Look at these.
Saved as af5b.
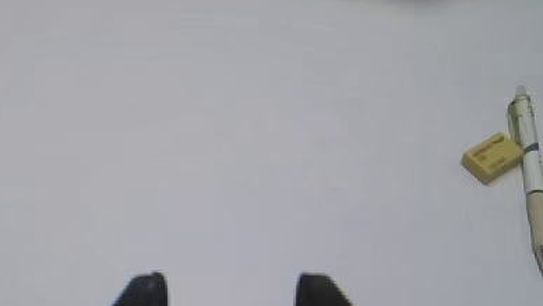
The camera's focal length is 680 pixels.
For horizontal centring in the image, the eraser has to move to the left.
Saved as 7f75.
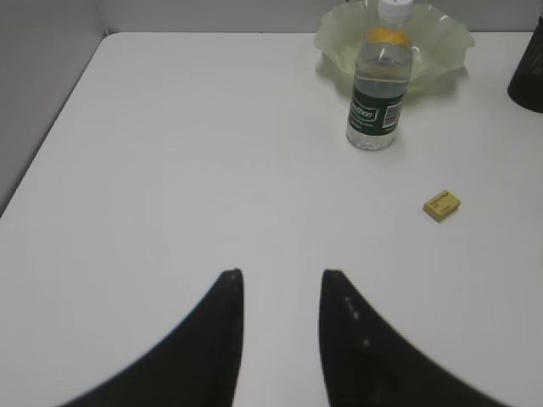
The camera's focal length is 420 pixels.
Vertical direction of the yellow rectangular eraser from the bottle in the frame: down
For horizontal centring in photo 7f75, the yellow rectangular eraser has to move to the left.
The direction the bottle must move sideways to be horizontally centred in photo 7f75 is left.
